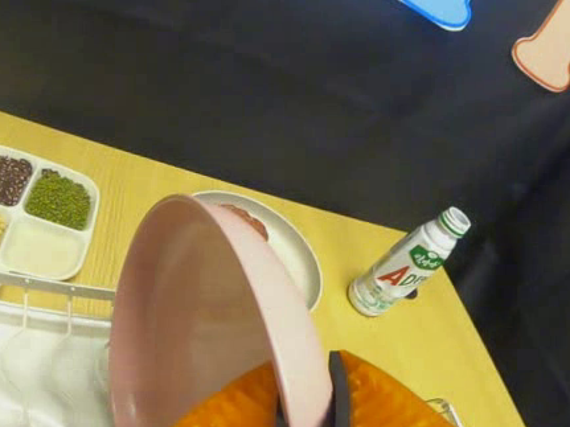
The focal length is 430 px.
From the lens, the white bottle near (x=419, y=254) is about 492 millimeters away.
